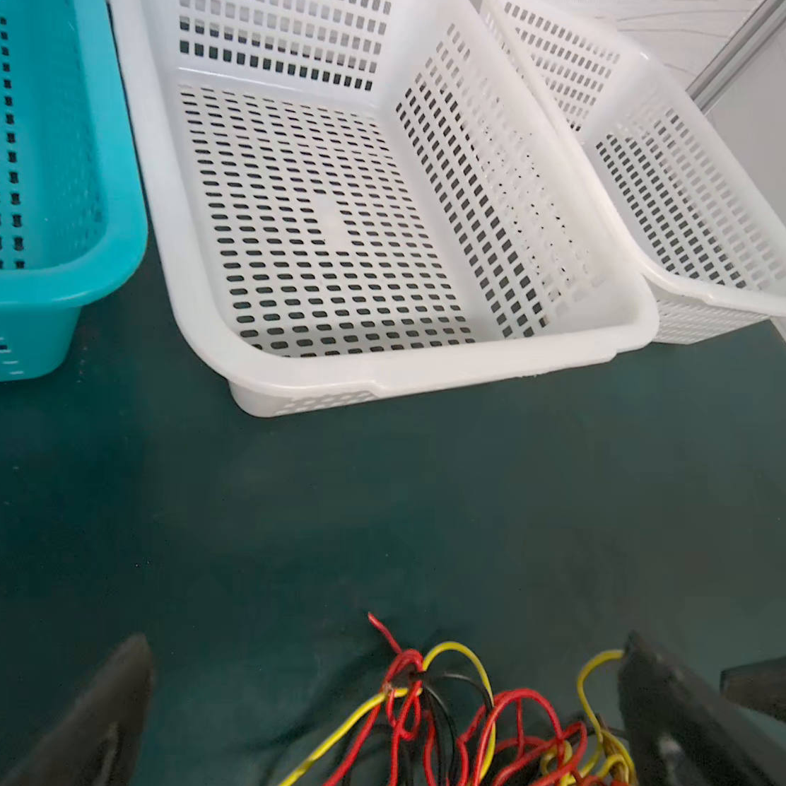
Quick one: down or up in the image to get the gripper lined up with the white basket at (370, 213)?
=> Up
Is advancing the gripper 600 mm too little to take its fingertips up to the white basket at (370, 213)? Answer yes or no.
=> No
